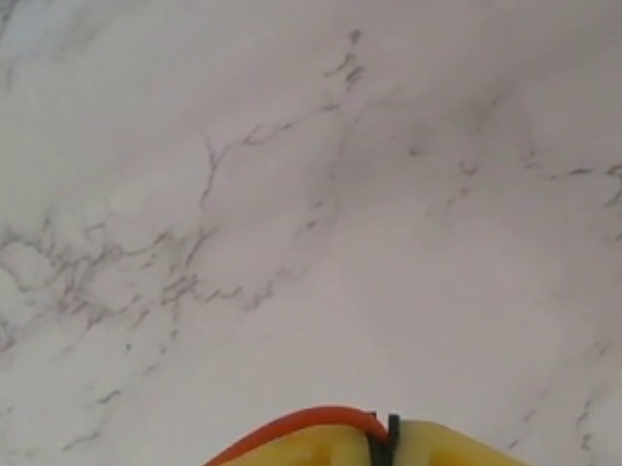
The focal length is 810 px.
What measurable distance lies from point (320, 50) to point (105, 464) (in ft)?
0.447

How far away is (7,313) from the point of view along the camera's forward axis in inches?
10.61

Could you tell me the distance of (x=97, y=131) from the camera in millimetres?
252

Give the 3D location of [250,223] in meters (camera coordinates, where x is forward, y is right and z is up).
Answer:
(0.224, -0.016, 0.003)

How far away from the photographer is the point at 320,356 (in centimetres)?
21.3

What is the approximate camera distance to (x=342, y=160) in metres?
0.210

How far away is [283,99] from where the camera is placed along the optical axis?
0.219 meters

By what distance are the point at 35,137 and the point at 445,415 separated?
157mm

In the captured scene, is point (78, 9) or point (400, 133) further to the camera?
point (78, 9)

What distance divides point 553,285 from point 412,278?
0.035 m

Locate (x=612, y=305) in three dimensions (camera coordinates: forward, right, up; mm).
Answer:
(177, 67, -16)

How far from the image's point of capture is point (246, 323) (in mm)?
224

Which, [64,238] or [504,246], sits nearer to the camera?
[504,246]

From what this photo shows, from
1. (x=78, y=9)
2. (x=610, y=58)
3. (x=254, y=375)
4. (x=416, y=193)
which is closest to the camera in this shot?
(x=610, y=58)

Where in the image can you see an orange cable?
[258, 434]

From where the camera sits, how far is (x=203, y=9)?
0.764 feet

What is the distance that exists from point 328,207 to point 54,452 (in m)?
0.119

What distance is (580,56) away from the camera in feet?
0.590
